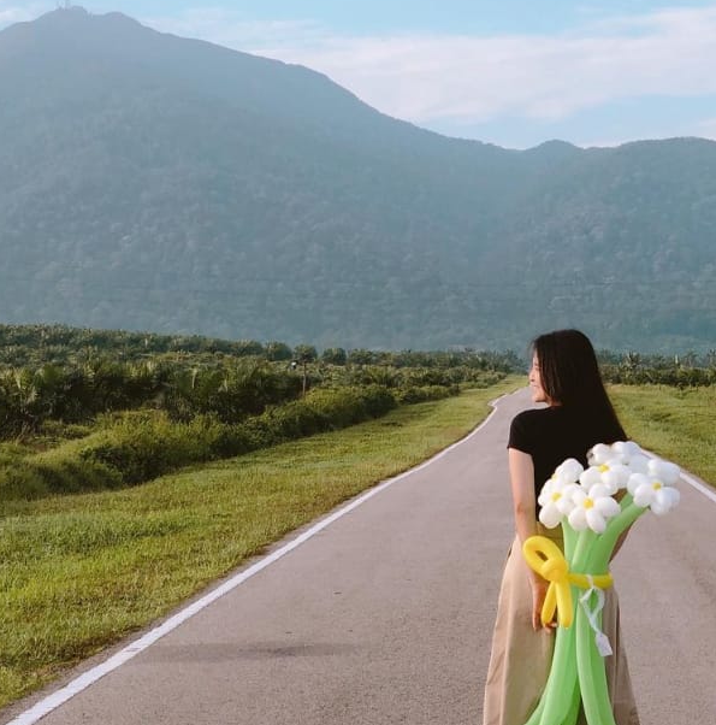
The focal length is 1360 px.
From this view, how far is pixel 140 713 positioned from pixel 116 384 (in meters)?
28.2

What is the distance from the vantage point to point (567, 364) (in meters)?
4.87

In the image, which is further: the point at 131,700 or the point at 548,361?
the point at 131,700

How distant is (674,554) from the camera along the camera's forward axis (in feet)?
41.2

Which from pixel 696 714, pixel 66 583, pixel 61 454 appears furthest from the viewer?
pixel 61 454

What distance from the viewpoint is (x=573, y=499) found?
452 centimetres

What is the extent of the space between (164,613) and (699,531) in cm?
678

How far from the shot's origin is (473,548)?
42.0ft

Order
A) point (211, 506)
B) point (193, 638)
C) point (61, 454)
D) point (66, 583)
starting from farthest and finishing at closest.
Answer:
point (61, 454) → point (211, 506) → point (66, 583) → point (193, 638)

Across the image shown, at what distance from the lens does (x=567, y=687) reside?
4674mm

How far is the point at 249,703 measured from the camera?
6.87 m

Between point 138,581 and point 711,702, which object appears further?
point 138,581

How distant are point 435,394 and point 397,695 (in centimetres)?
6811

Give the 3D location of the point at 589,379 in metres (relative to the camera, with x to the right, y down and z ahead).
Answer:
(0.83, 0.06, 4.86)

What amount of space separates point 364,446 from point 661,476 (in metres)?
26.9

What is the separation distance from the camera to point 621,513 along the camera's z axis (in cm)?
461

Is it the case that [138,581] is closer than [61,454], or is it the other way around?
[138,581]

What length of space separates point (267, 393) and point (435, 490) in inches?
884

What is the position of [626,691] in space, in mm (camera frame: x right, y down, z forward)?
(956, 1173, 4870)

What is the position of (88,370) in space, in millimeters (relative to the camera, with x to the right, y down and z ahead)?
(-6632, 194, 33333)

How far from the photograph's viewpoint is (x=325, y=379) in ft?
234

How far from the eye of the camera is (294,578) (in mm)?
11092

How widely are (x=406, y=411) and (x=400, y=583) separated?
45298 mm
